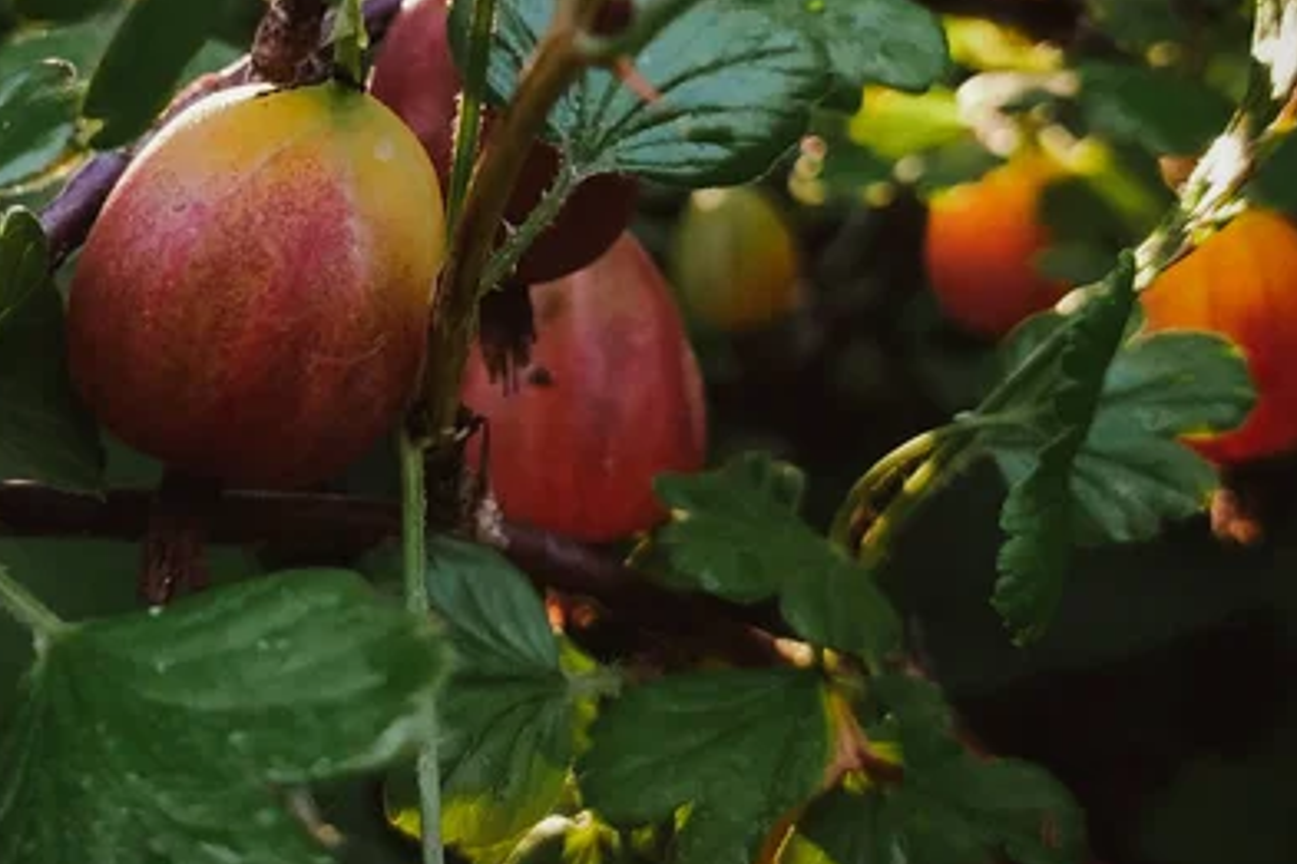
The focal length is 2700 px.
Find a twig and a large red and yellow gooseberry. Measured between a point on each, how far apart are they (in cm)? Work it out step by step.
Twig: at (117, 163), depth ≈ 17.1 cm
Large red and yellow gooseberry: at (259, 286), depth ≈ 15.4 cm
Difference across the image ≈ 1.2 cm
Depth difference = 17.1 − 15.4 = 1.7 cm
Straight-line distance = √(difference across the image² + depth difference²) = √(1.2² + 1.7²) = 2.1 cm
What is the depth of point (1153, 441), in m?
0.174
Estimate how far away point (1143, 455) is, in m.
0.174
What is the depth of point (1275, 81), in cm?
15.5
